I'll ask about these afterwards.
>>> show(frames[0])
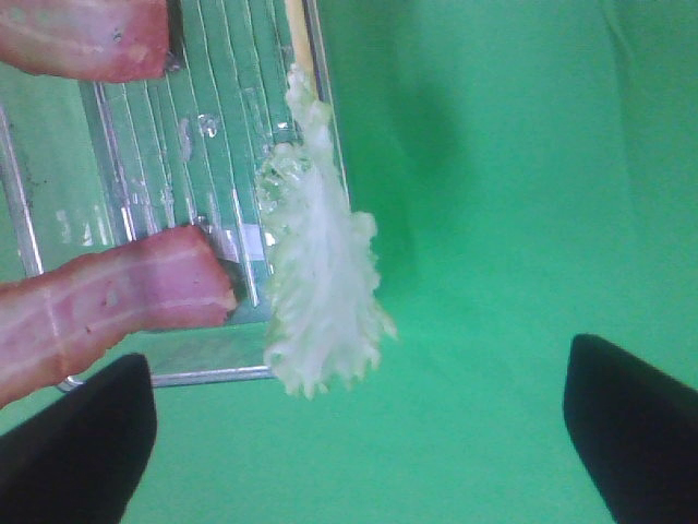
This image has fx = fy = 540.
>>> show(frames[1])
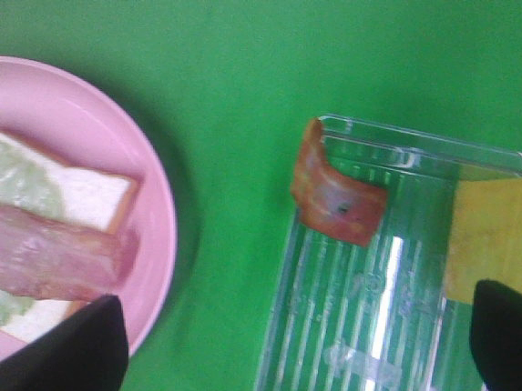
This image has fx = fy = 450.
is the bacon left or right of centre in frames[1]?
left
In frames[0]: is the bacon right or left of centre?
left
